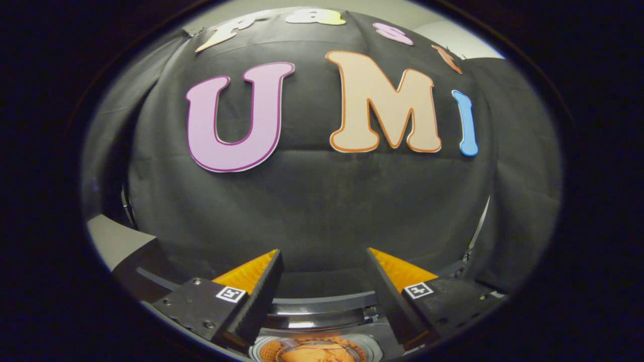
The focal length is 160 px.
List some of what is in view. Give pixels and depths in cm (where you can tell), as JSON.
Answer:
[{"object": "thin pale pole", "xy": [479, 226]}, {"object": "black cloth wall", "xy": [312, 201], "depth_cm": 35.7}, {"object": "washing machine", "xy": [322, 304]}]

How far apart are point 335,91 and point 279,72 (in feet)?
0.470

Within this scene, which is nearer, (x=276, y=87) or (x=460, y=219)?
(x=276, y=87)

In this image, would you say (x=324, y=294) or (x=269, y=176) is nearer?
(x=269, y=176)

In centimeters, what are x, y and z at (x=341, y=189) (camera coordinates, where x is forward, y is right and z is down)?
(35.9, 3.6, 0.4)

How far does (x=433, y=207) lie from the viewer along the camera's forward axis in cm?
40.7

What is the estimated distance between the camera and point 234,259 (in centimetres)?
36.4

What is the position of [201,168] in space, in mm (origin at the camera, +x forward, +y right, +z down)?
(308, -293, -52)

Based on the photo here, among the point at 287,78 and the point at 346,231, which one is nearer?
the point at 287,78

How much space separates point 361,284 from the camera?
425 millimetres

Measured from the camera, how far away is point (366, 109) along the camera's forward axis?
31.0 centimetres

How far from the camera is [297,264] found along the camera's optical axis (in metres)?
0.387

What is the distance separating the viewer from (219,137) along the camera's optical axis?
0.299 metres

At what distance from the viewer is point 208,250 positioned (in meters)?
0.350

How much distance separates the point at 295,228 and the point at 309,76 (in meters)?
0.404

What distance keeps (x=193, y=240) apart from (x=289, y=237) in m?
0.298

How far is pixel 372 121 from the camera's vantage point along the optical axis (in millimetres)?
323

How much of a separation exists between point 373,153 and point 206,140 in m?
0.387
